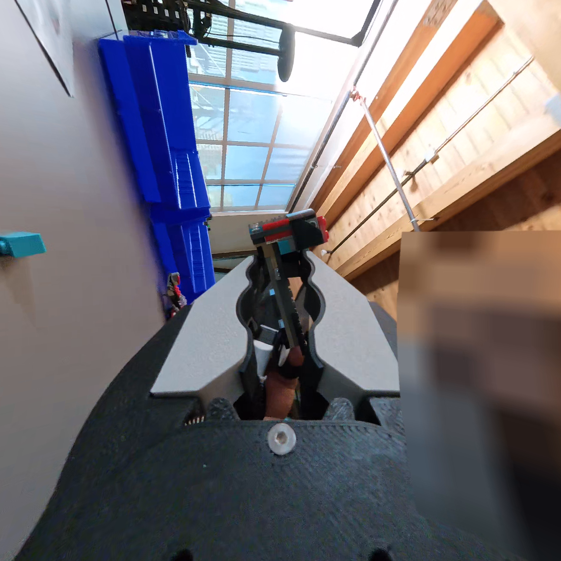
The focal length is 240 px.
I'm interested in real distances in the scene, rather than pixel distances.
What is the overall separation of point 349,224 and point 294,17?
8.802 ft

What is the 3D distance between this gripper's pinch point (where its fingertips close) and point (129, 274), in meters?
0.189

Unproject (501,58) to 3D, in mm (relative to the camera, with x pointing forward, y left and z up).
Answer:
(1949, -1828, 1838)

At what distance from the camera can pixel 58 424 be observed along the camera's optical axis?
112 mm

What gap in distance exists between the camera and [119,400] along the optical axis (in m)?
0.061

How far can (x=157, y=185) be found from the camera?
357 millimetres

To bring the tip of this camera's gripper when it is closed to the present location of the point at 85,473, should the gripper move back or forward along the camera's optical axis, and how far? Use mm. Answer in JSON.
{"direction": "back", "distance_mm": 104}

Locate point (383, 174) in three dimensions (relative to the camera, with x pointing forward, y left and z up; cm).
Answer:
(328.7, -143.4, 148.3)

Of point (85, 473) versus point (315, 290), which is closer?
point (85, 473)

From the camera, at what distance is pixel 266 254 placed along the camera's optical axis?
0.141 metres

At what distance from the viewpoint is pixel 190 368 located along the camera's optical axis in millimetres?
69

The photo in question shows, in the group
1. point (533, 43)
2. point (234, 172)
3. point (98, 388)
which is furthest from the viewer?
point (234, 172)

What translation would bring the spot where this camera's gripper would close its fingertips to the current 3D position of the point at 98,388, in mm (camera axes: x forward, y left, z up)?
(1, 119, -87)

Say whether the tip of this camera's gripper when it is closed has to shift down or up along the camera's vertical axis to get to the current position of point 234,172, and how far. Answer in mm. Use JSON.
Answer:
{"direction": "up", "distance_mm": 1735}

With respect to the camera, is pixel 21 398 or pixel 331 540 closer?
pixel 331 540

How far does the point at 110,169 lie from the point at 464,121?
3.140 meters

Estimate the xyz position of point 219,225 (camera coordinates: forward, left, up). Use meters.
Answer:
(4.943, 1.273, 1.151)

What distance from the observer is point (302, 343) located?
15.8cm

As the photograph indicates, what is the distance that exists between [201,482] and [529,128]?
8.512ft

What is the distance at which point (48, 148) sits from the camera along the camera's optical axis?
0.135 m

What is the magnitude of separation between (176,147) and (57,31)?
436 millimetres

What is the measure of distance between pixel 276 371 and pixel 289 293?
0.161 metres

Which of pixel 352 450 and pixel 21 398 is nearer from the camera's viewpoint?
pixel 352 450

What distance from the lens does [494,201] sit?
2.122m

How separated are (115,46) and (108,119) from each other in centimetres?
7.7

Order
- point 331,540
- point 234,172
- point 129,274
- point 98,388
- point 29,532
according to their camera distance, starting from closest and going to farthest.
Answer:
1. point 331,540
2. point 29,532
3. point 98,388
4. point 129,274
5. point 234,172

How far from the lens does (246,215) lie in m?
4.818
